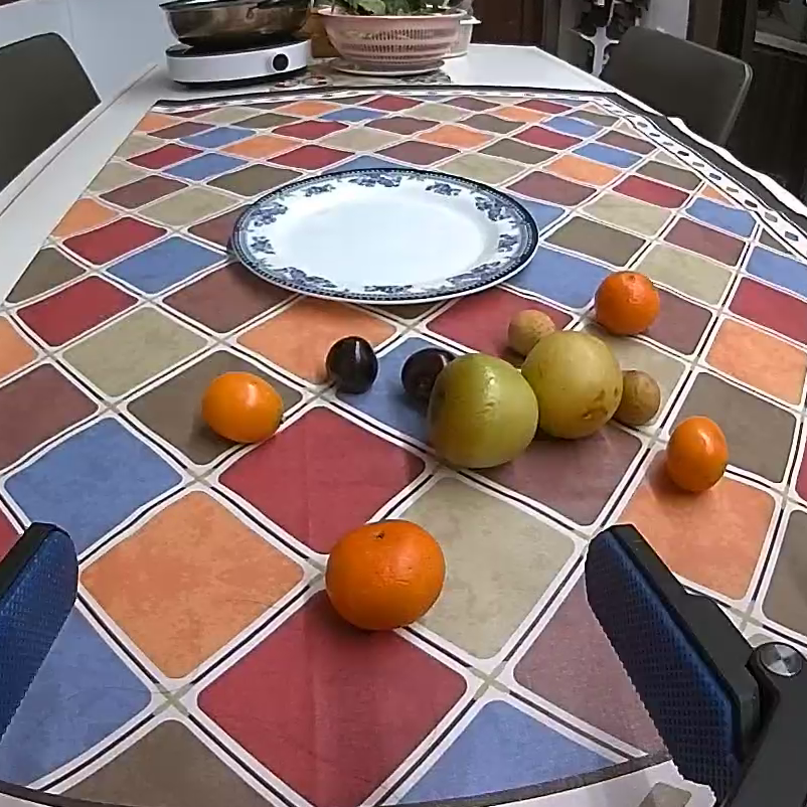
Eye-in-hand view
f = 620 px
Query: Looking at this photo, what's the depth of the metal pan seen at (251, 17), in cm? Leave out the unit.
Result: 84.2
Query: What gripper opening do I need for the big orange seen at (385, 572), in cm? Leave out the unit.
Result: 3.9
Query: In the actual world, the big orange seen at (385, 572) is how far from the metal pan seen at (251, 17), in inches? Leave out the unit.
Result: 34.9
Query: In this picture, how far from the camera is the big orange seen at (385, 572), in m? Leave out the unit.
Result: 0.191
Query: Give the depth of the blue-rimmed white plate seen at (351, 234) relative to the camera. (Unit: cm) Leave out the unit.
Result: 44.7
